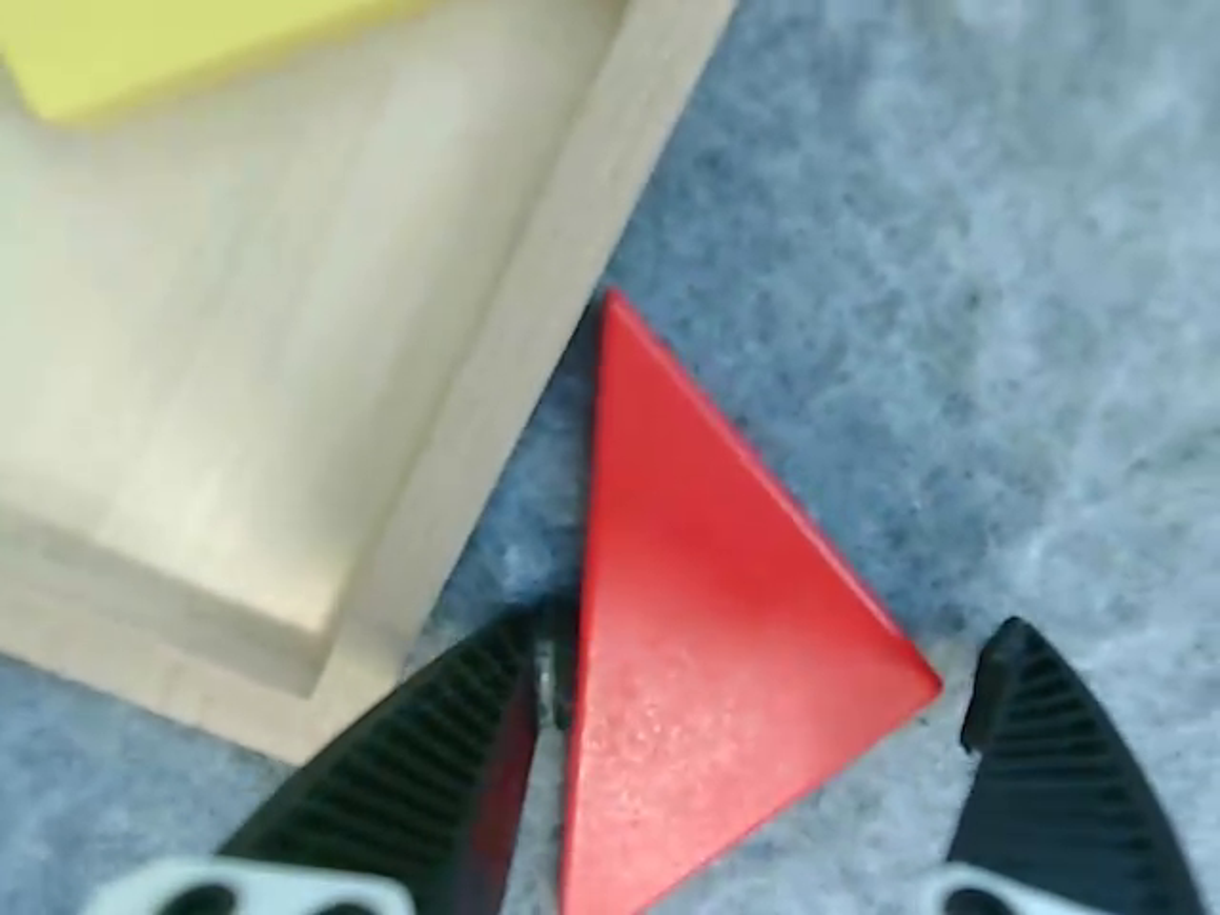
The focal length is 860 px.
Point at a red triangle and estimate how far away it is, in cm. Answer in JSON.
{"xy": [744, 668], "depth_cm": 11.1}
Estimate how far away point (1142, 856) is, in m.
0.078
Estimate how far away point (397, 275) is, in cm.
10.4
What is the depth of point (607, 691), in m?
0.112
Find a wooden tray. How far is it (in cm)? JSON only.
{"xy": [294, 290], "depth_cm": 10.4}
